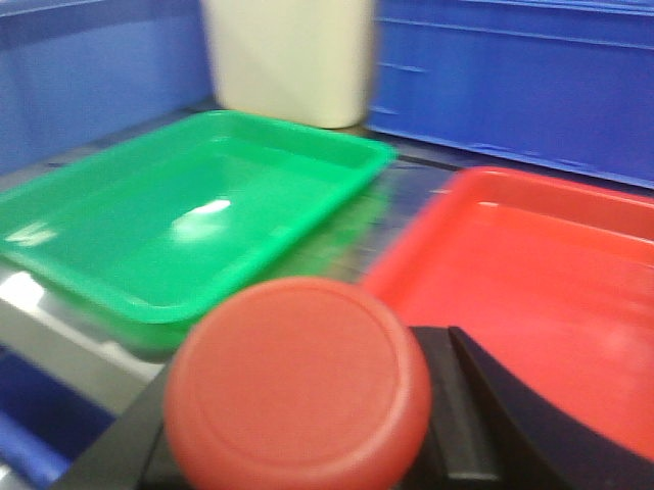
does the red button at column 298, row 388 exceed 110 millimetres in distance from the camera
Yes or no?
no

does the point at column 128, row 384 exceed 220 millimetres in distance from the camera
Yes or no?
yes

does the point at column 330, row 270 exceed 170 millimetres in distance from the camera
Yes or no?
yes

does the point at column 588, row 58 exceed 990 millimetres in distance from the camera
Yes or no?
no

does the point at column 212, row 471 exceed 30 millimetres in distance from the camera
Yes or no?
yes

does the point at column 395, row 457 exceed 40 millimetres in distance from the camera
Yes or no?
yes

